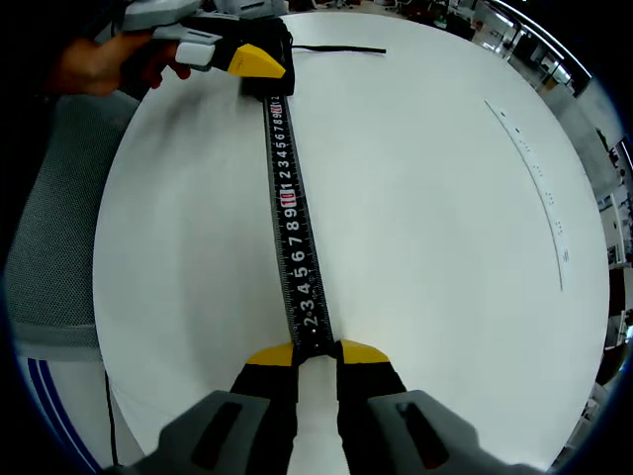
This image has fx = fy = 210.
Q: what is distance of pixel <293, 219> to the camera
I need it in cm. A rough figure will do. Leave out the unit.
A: 13
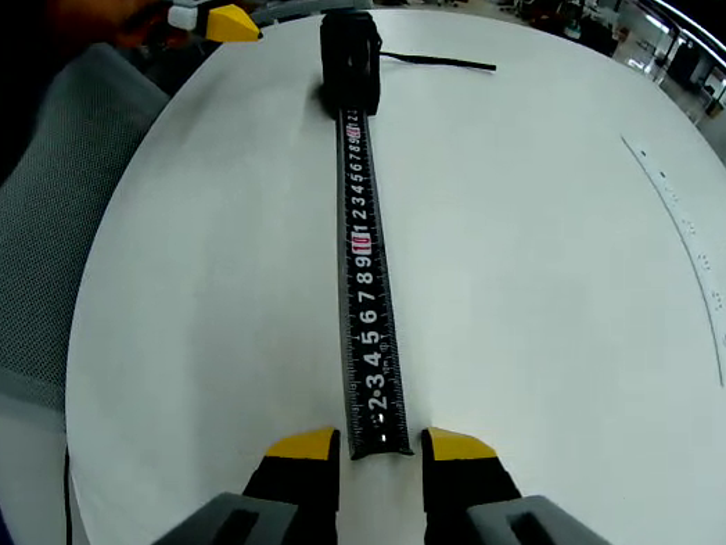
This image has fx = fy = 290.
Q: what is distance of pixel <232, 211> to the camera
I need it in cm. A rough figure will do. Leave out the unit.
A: 18
